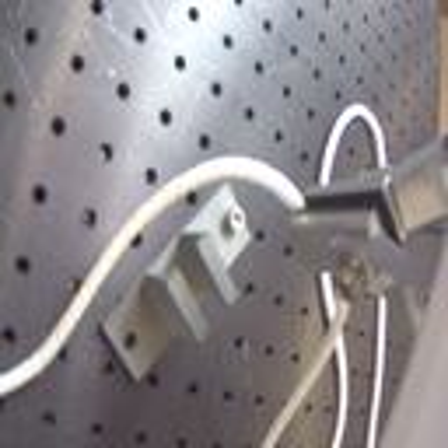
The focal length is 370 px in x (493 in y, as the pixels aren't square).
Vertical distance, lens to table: 16.5 cm
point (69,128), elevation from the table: 0.0 cm
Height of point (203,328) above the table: 2.8 cm
